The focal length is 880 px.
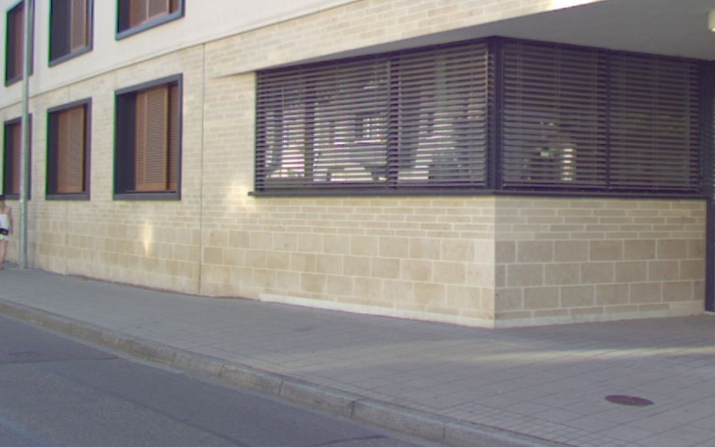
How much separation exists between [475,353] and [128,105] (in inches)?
357

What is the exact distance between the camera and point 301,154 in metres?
12.4

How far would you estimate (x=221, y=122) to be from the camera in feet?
45.0

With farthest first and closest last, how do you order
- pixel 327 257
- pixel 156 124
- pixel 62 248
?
pixel 62 248 → pixel 156 124 → pixel 327 257

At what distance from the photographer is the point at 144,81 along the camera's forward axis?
15.8m

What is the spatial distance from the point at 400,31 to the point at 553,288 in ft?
11.4

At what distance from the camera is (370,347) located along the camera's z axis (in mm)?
11121

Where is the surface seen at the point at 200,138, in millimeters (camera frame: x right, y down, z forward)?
(-2458, -1317, 14133)

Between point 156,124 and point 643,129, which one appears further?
point 156,124

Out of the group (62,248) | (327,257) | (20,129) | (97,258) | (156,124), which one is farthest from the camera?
(20,129)

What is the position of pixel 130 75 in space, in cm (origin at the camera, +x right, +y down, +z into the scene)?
(-415, -266, 1647)

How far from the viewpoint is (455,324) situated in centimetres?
1036

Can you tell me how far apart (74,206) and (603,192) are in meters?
12.5

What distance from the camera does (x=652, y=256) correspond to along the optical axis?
431 inches

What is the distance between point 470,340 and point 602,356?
157 cm

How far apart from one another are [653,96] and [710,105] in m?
0.84

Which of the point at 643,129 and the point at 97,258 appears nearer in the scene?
the point at 643,129

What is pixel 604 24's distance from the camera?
8.00 m

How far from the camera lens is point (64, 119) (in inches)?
770

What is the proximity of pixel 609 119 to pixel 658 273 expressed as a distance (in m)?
2.02

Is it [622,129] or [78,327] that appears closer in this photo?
[622,129]

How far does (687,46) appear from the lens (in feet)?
28.3

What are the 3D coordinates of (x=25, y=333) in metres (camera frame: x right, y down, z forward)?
(-4.95, 1.58, 13.74)
